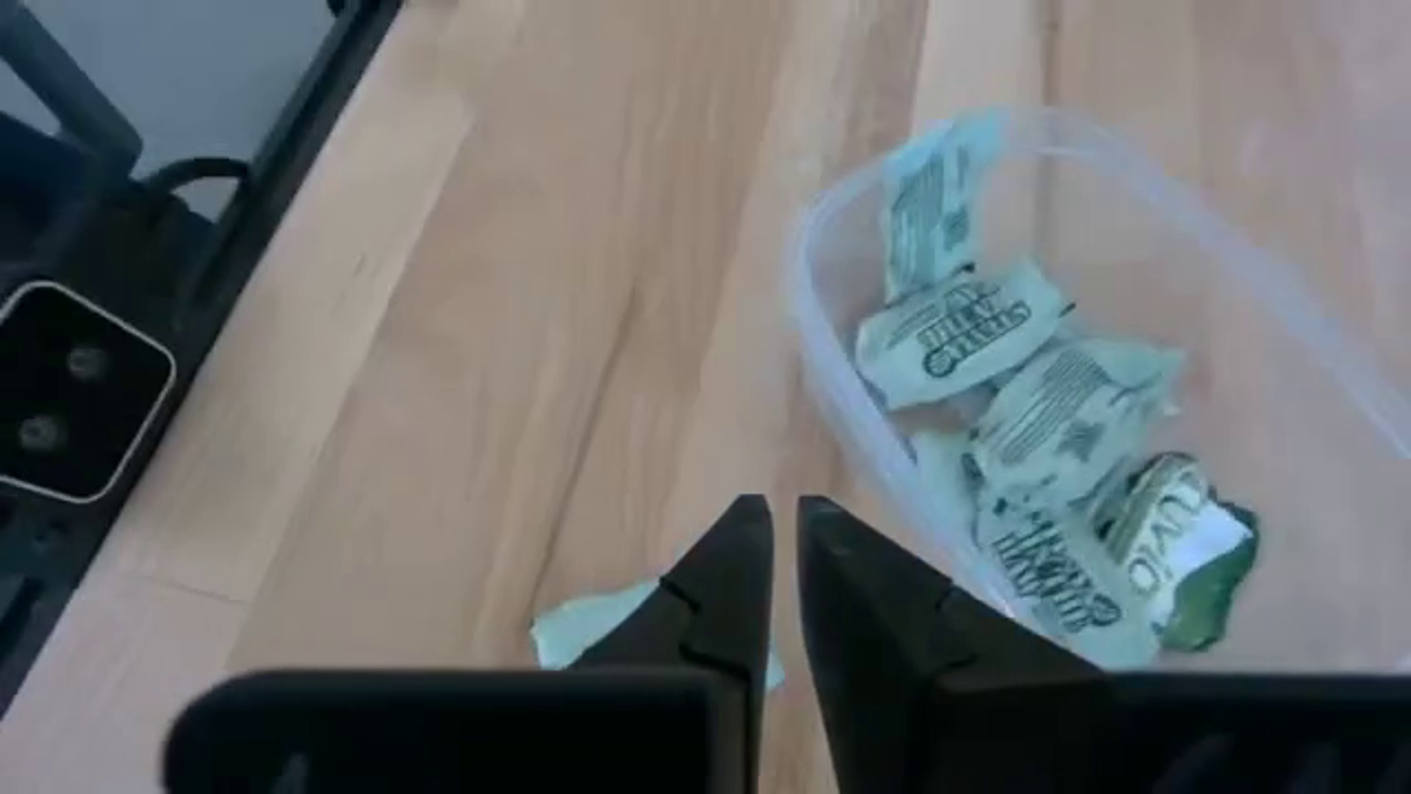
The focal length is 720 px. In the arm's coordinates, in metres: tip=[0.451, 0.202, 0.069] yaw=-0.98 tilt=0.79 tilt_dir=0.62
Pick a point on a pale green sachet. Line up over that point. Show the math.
Pale green sachet: at (973, 323)
Spot straight below the gripper: (762, 598)
Error right in the image ≈ 0.059 m
Error up in the image ≈ 0.071 m
Image right, in the arm's axes = (cos(yaw), sin(yaw)) = (cos(-0.98), sin(-0.98)) = (0.557, -0.830)
Image up, in the arm's axes = (-sin(yaw), cos(yaw)) = (0.830, 0.557)
Move = error right × image right + error up × image up = 0.059 × (0.557, -0.830) + 0.071 × (0.830, 0.557) = (0.092, -0.009) m
New position = tip + move = (0.451, 0.202) + (0.092, -0.009) = (0.543, 0.193) m
Distance to move = √(0.092² + (-0.009)²) = 0.092 m
Lined up before moving (within 0.02 m)? 0.092 ≥ 0.02, so no
